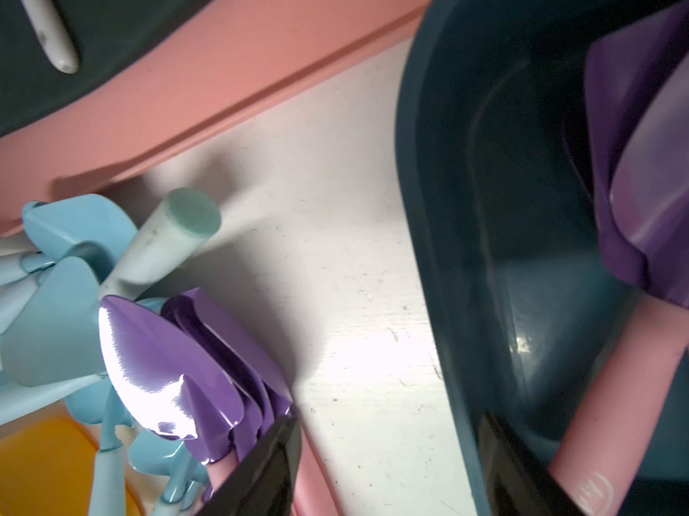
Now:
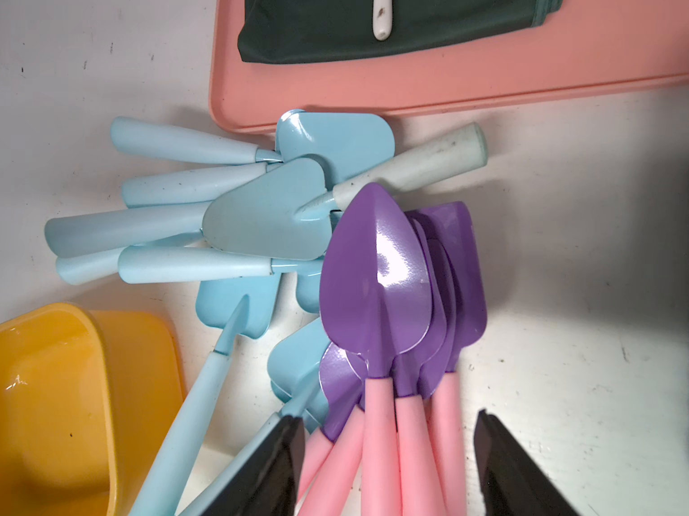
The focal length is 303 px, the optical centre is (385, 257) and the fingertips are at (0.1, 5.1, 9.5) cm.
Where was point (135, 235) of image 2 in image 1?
out of view
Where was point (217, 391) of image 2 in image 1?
[121, 482]
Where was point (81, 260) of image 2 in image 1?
out of view
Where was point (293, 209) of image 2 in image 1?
[88, 310]
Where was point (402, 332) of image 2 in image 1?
[223, 411]
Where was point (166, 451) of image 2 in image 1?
out of view
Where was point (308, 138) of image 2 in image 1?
[59, 235]
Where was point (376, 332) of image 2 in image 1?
[198, 422]
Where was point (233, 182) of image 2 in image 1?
[13, 307]
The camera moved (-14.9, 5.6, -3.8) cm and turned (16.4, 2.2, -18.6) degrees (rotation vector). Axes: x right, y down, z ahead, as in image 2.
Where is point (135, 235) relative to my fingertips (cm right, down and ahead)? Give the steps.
Match in image 1: out of view, so can't triangulate
Depth ≈ 20.8 cm
Right of the camera ≈ -17.3 cm
Down from the camera ≈ -1.4 cm
Offset = (right, down, depth) - fingertips = (-17.3, -1.4, 20.8) - (0.1, 5.1, 9.5) = (-17.4, -6.5, 11.3) cm
Would closing now pinch that exact spot? no
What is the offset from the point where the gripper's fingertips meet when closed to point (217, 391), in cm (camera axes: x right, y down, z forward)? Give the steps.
Match in image 1: (121, 482)
Lens distortion: small
Without the rotation = (121, 482) rotated by (-16.4, -2.2, 18.6) degrees = (-71, 524)
Shift in x = -71 - 217 = -288 px
Pixels from centre = -71 - 385 = -456 px
Depth = (focal length * move right - pixels from centre * move ahead) / shift = (303 * (-14.9) - (-456) * (-3.8)) / (-288) = (-4514.7 - 1732.8) / (-288) = -6247.5 / (-288) = 21.7 cm
Right of the camera ≈ -12.1 cm
Down from the camera ≈ 9.0 cm
Offset = (right, down, depth) - fingertips = (-12.1, 9.0, 21.7) - (0.1, 5.1, 9.5) = (-12.2, 3.9, 12.2) cm
Would closing now pinch that exact spot? no
